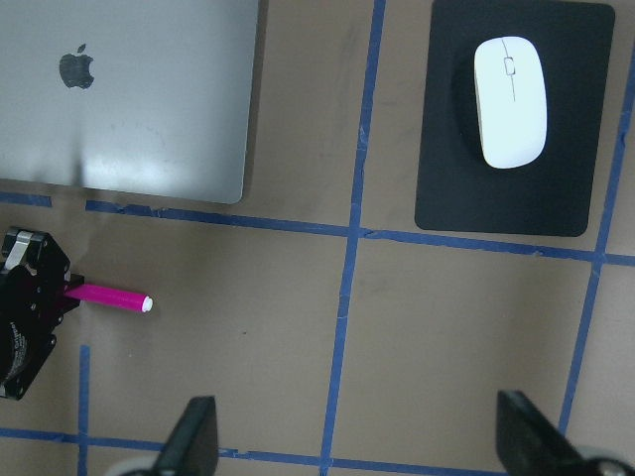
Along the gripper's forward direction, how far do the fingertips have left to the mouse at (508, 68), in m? About 0.255m.
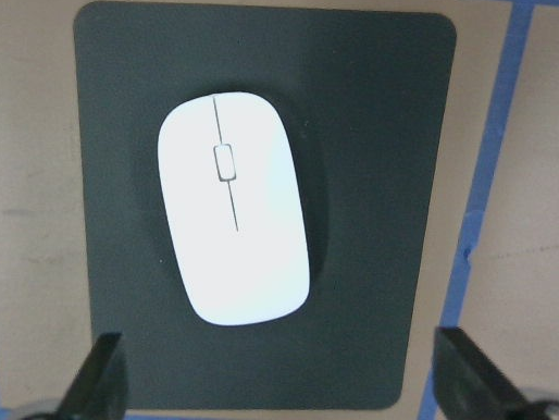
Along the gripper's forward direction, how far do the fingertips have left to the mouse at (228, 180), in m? About 0.057m.
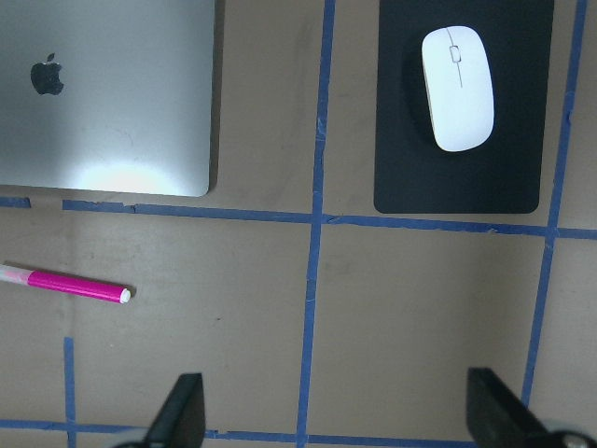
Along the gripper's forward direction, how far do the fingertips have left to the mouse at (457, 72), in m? About 0.251m.
